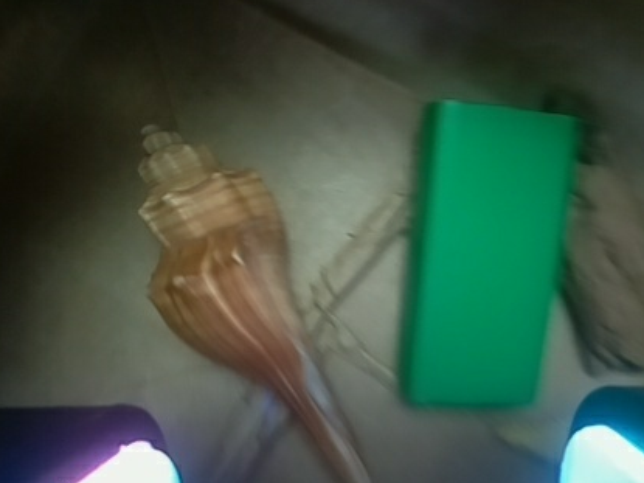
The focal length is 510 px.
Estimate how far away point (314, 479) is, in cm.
11.5
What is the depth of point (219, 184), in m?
0.093
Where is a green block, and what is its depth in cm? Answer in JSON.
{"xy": [497, 163], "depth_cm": 10.0}
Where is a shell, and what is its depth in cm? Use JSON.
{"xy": [221, 292], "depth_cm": 8.8}
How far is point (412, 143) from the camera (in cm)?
12.0
